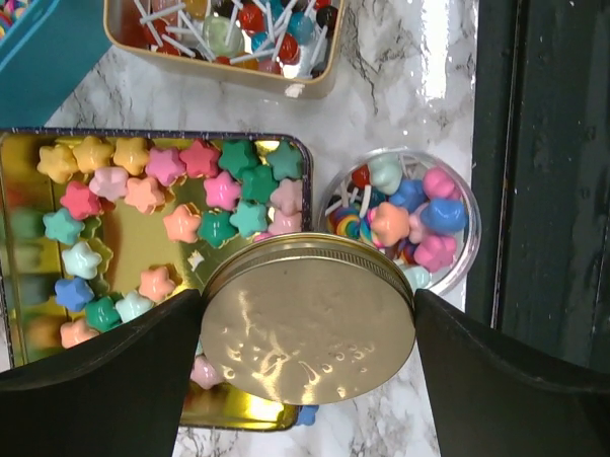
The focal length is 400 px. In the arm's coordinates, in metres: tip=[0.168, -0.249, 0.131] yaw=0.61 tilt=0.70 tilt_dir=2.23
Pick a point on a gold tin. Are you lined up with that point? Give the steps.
Gold tin: at (309, 321)
Going straight down, the gripper lands at: (310, 298)
Offset right in the picture ≈ 0.000 m
Offset up in the picture ≈ -0.006 m
Picture right, in the arm's axes = (cos(yaw), sin(yaw)) = (cos(0.61), sin(0.61)) = (0.820, 0.573)
Picture up, in the arm's axes = (-sin(yaw), cos(yaw)) = (-0.573, 0.820)
Move = offset right * picture right + offset up * picture up = 0.000 * (0.820, 0.573) + (-0.006) * (-0.573, 0.820) = (0.003, -0.005) m
New position = tip + move = (0.168, -0.249) + (0.003, -0.005) = (0.171, -0.254) m
Distance to move = sqrt(0.003^2 + (-0.005)^2) = 0.006 m
Lined up (within 0.02 m)? 0.006 < 0.02, so yes
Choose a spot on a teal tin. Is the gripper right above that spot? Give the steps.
Teal tin: at (57, 41)
Going straight down, the gripper lands at: (310, 298)
Offset right in the picture ≈ -0.138 m
Offset up in the picture ≈ 0.116 m
Picture right, in the arm's axes = (cos(yaw), sin(yaw)) = (cos(0.61), sin(0.61)) = (0.820, 0.573)
Picture up, in the arm's axes = (-sin(yaw), cos(yaw)) = (-0.573, 0.820)
Move = offset right * picture right + offset up * picture up = -0.138 * (0.820, 0.573) + 0.116 * (-0.573, 0.820) = (-0.180, 0.016) m
New position = tip + move = (0.168, -0.249) + (-0.180, 0.016) = (-0.012, -0.233) m
Distance to move = sqrt((-0.180)^2 + 0.016^2) = 0.181 m
Lined up (within 0.02 m)? 0.181 >= 0.02, so no
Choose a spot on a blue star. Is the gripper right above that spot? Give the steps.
Blue star: at (75, 293)
Going straight down, the gripper lands at: (310, 298)
Offset right in the picture ≈ -0.161 m
Offset up in the picture ≈ -0.028 m
Picture right, in the arm's axes = (cos(yaw), sin(yaw)) = (cos(0.61), sin(0.61)) = (0.820, 0.573)
Picture up, in the arm's axes = (-sin(yaw), cos(yaw)) = (-0.573, 0.820)
Move = offset right * picture right + offset up * picture up = -0.161 * (0.820, 0.573) + (-0.028) * (-0.573, 0.820) = (-0.116, -0.115) m
New position = tip + move = (0.168, -0.249) + (-0.116, -0.115) = (0.052, -0.364) m
Distance to move = sqrt((-0.116)^2 + (-0.115)^2) = 0.163 m
Lined up (within 0.02 m)? 0.163 >= 0.02, so no
